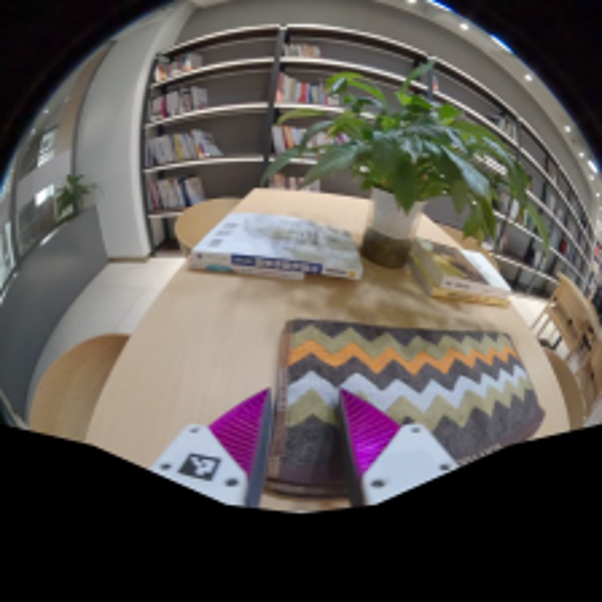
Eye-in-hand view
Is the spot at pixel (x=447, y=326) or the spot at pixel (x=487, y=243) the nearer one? spot at pixel (x=447, y=326)
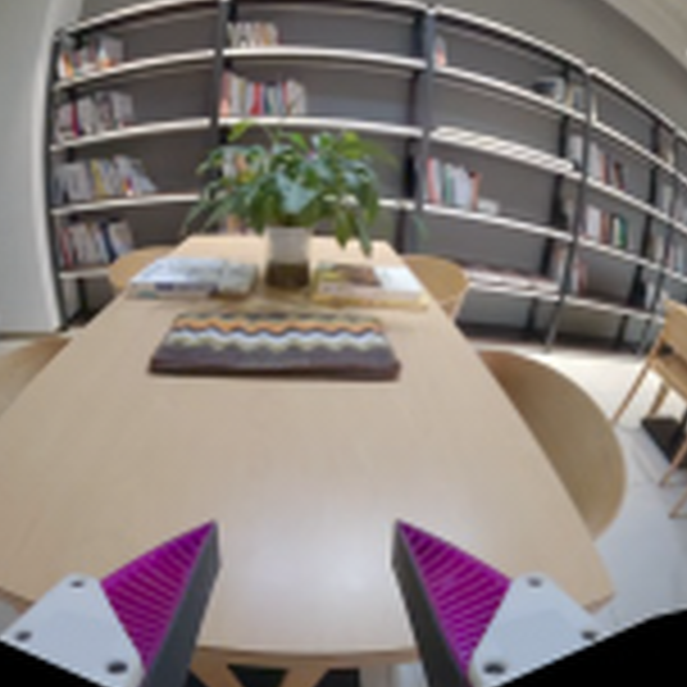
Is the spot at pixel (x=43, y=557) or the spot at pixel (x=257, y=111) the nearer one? spot at pixel (x=43, y=557)
